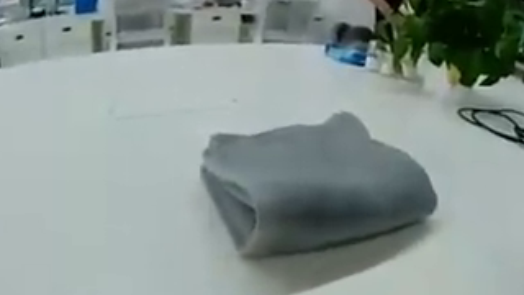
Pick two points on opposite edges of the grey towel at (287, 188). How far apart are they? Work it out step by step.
Actual size ≈ 19.8 cm
Opposite edges: (214, 201), (420, 166)
Apparent size = √((420 − 214)² + (201 − 166)²) = 209 px
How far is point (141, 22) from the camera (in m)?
2.370
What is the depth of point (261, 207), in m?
0.235
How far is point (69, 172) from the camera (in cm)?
33.3
